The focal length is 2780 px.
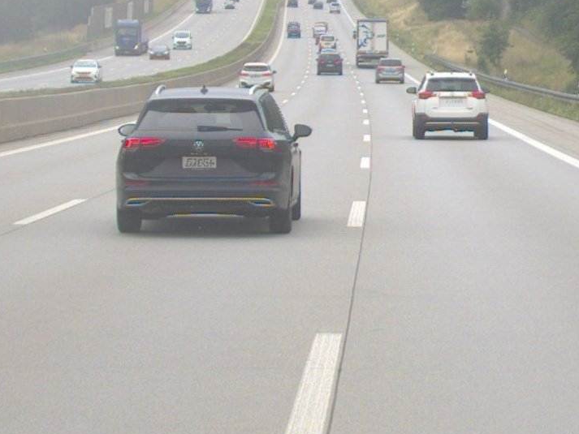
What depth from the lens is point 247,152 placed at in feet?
81.3

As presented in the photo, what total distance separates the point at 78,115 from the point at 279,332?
57.9 metres

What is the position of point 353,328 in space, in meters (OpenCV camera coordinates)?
(0.39, 0.68, 17.14)

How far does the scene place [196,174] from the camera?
81.1 feet

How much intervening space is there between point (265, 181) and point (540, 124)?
54.0 meters

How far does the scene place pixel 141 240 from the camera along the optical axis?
1020 inches

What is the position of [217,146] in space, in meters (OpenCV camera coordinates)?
(-0.64, -0.62, 24.75)

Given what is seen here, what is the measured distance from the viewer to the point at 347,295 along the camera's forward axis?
64.0 feet

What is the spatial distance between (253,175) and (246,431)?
12.7m

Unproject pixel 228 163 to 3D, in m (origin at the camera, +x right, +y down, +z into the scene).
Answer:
(-0.54, -0.47, 24.68)

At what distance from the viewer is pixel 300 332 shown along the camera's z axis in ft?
55.1

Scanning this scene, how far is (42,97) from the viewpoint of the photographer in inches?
2676

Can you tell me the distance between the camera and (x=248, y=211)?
24.8 m

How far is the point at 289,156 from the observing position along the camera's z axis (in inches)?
981

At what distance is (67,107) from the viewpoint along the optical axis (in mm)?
72595
